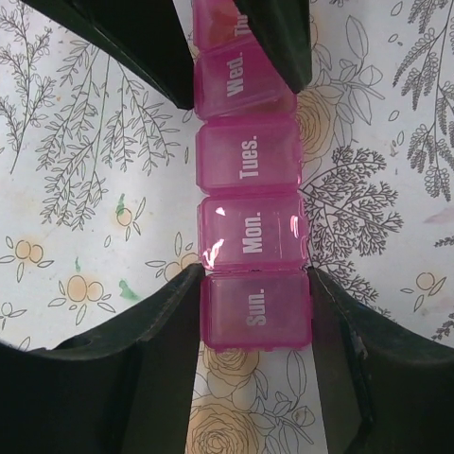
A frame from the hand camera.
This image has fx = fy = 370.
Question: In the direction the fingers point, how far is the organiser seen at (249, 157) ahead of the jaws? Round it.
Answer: 1 in.

